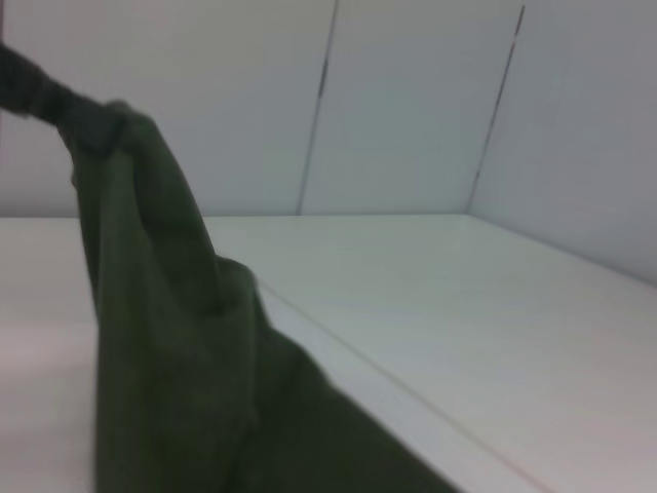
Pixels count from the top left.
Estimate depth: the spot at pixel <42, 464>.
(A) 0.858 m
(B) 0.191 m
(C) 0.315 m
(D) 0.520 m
C
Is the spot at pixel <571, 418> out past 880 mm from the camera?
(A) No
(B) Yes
A
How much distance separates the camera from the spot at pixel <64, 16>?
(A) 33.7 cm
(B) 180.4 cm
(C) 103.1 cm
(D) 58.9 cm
D
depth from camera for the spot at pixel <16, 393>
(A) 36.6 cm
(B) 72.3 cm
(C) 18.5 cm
A
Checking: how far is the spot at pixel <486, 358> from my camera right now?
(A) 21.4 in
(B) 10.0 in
A
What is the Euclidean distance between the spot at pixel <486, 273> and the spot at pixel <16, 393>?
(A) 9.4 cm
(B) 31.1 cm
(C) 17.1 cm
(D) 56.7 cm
D
